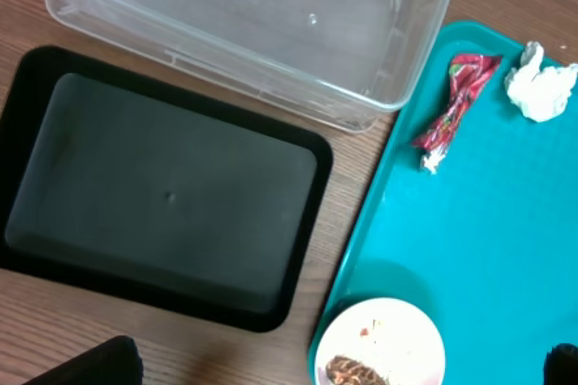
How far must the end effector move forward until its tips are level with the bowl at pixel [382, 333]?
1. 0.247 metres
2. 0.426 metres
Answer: 1.
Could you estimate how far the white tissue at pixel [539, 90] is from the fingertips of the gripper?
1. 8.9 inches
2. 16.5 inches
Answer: 2.
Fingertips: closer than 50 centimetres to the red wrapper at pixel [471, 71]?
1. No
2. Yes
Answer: 2.
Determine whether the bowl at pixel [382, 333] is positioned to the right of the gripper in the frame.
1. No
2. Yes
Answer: 2.
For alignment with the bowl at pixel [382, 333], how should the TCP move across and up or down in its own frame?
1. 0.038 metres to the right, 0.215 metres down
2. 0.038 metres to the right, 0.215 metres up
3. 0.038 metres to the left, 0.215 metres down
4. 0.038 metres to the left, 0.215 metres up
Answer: 1.
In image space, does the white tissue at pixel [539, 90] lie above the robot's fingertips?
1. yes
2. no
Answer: 1.
